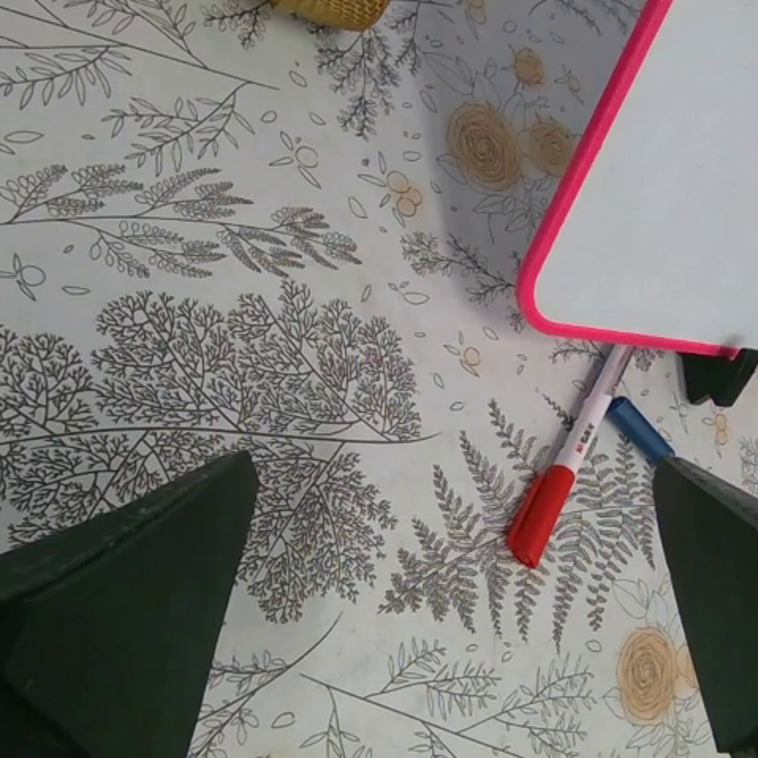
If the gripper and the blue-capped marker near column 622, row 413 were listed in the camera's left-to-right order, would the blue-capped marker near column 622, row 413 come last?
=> Yes
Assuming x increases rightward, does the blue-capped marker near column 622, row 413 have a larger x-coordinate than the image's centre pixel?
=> Yes
